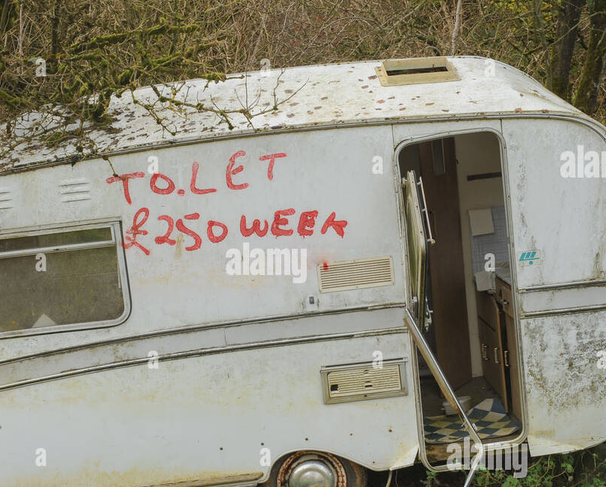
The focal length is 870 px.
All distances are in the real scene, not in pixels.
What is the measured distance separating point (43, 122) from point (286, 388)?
2687mm

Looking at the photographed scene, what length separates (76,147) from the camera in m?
5.99

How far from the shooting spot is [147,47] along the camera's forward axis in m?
8.67

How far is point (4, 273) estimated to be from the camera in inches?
235

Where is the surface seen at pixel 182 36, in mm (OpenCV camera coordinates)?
(-1214, -2068, 8854)

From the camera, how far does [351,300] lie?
5940 mm

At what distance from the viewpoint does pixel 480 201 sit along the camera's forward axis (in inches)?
322

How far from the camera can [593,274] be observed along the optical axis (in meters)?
5.92

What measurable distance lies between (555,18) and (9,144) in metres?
6.49

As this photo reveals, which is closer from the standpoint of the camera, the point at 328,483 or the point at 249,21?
the point at 328,483

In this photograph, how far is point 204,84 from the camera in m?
6.92

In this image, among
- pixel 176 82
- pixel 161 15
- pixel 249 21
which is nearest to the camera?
pixel 176 82

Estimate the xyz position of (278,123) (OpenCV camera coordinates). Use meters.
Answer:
(-0.17, -0.81, 5.97)

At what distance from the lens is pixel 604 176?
5.91 m

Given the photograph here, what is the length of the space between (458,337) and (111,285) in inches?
138

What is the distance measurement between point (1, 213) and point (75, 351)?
107 centimetres

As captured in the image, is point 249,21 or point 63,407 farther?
point 249,21

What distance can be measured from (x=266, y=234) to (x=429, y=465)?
76.0 inches

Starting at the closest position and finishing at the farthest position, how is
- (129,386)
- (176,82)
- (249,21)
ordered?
(129,386) < (176,82) < (249,21)

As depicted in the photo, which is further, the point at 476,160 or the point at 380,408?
the point at 476,160

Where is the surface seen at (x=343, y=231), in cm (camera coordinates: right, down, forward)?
(27, -8, 594)

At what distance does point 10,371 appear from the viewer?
19.5 feet

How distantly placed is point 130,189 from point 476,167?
355 centimetres
